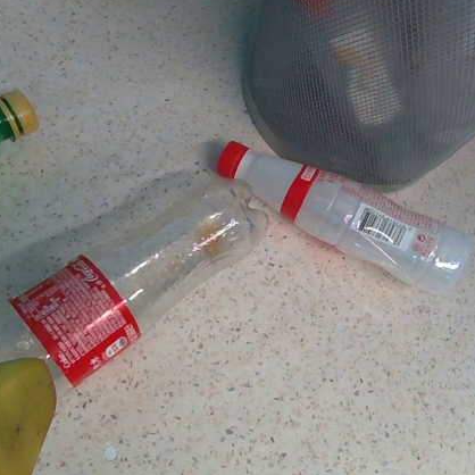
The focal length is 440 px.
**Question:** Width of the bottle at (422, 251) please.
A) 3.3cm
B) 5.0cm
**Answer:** B

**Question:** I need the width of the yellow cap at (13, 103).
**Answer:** 1.8cm.

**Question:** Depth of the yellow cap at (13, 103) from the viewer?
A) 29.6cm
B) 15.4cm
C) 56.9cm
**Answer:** A

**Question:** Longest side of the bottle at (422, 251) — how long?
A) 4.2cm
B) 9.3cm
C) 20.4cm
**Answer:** C

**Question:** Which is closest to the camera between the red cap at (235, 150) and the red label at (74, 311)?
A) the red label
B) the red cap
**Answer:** A

